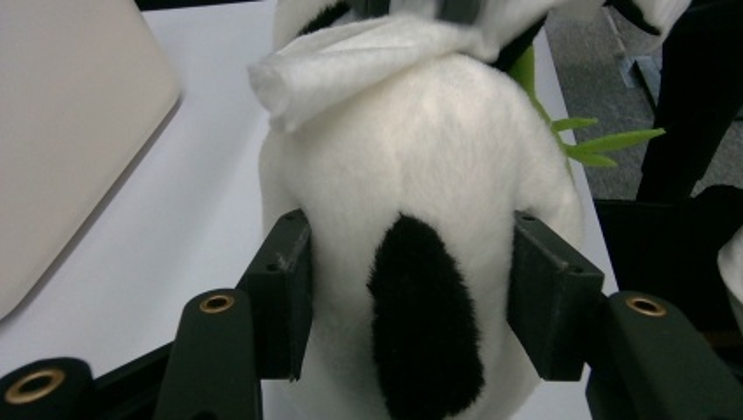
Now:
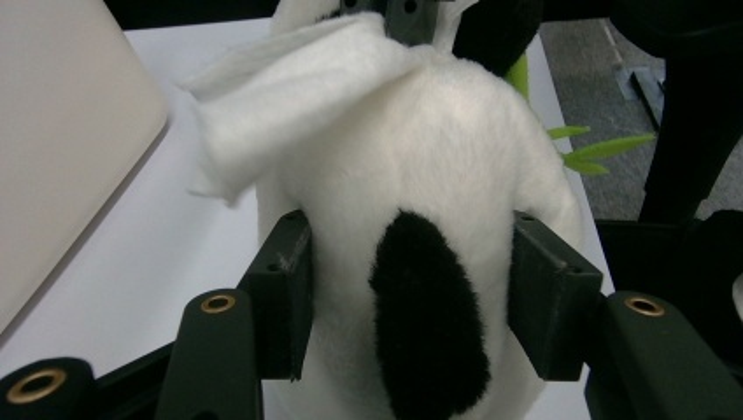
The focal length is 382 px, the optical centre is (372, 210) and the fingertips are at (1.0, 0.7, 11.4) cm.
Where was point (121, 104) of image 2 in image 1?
[138, 80]
